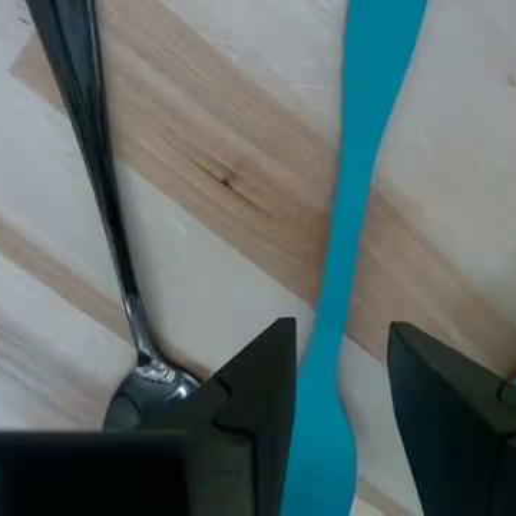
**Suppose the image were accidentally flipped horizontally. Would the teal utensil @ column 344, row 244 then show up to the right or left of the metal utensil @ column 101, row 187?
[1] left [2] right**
[1] left

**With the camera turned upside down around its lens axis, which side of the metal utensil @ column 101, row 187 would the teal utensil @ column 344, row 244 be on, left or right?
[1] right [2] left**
[2] left

